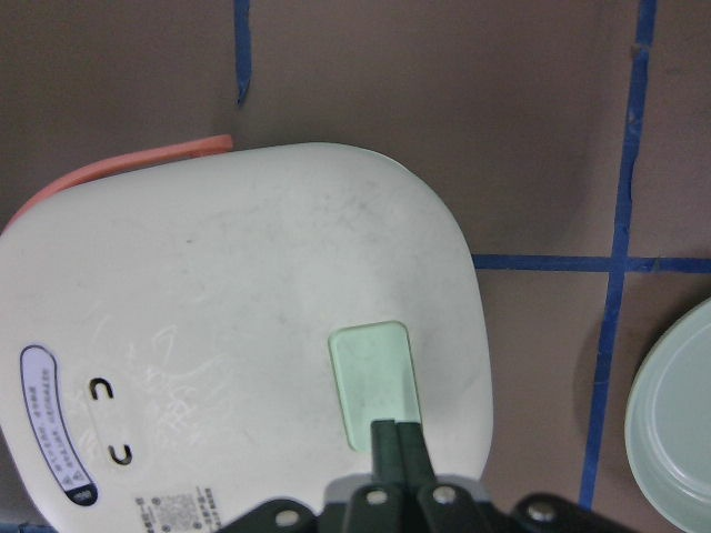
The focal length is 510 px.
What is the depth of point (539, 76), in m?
0.314
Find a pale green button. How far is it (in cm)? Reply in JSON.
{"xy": [371, 358], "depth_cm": 16.6}
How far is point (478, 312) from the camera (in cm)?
17.6
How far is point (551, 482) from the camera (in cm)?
37.8
